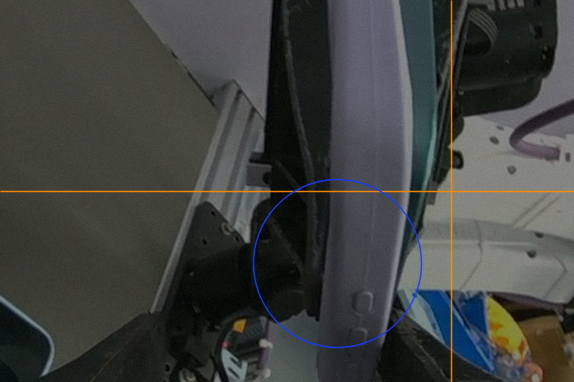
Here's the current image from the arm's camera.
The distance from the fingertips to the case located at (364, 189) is 5.2 centimeters.
